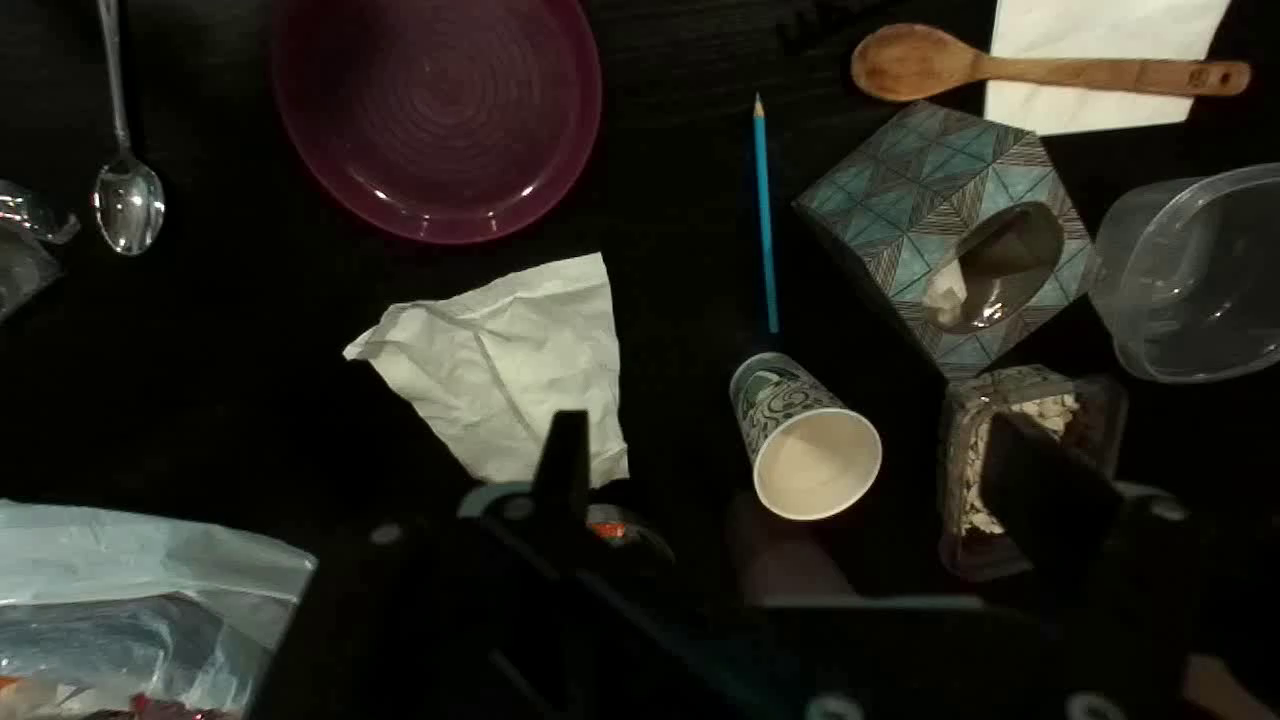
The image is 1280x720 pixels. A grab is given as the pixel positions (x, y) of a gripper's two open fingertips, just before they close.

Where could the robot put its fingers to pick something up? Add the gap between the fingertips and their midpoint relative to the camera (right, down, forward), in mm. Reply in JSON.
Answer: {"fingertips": [[87, 208], [180, 218]], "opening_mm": 51, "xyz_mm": [-312, -91, 449]}

